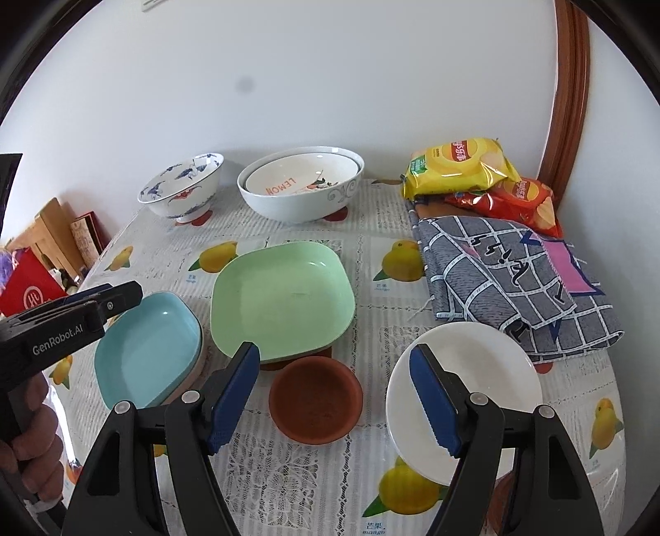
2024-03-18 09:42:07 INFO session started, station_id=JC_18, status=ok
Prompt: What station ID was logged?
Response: The logged station ID is JC_18.

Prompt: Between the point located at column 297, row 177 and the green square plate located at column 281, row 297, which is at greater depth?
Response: The point located at column 297, row 177 is further.

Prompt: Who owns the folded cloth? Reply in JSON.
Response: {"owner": null, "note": "can't tell from the photo"}

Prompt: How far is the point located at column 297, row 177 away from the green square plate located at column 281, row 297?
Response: Roughly 256 mm.

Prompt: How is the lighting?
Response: Soft and fairly even

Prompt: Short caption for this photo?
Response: Gripper over a table of dishes

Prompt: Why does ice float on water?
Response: Ice floats because it is less dense than liquid water.

